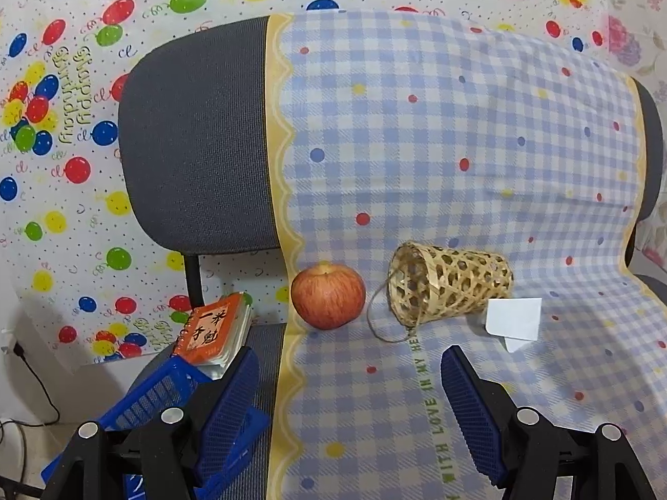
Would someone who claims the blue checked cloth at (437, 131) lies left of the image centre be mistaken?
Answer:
Yes.
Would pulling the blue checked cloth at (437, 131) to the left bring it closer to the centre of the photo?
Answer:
Yes.
